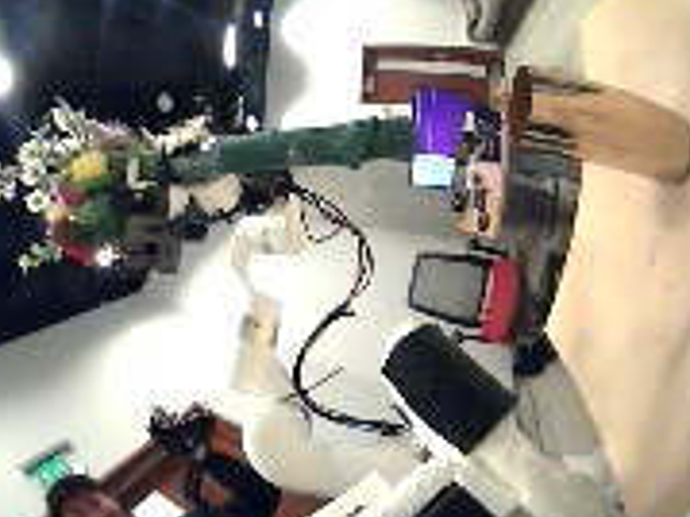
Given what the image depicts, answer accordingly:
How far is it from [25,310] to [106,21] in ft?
9.182

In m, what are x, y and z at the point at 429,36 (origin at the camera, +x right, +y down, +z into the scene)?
(1.351, -3.022, 3.441)

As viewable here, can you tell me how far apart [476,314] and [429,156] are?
1.156 m

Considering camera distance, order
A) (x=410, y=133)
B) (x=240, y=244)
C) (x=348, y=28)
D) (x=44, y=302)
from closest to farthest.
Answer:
(x=410, y=133) → (x=240, y=244) → (x=44, y=302) → (x=348, y=28)

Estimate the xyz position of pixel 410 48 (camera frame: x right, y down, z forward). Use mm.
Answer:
(1065, -2894, 3554)

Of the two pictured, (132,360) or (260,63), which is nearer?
(132,360)

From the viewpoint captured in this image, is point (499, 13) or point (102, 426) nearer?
point (102, 426)

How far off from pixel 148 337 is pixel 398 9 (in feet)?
16.862

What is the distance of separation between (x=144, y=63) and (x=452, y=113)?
2952mm

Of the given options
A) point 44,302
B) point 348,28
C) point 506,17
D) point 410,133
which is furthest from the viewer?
point 348,28

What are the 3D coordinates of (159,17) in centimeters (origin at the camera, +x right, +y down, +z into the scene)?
(-183.1, -256.3, 204.3)

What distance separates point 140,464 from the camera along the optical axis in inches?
42.78

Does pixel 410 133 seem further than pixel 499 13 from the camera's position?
No

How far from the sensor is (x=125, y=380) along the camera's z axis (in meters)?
1.611

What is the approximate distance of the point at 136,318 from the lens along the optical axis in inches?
93.91

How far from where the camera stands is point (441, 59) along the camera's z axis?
356.5 cm

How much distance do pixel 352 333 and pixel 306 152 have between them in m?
2.198

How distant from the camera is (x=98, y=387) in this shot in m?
1.448

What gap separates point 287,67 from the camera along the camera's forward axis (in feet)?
13.174

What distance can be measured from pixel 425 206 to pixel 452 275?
2.637 feet

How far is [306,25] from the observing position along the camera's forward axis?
12.170ft

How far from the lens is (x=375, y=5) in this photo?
134.31 inches

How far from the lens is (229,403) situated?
5.597 feet
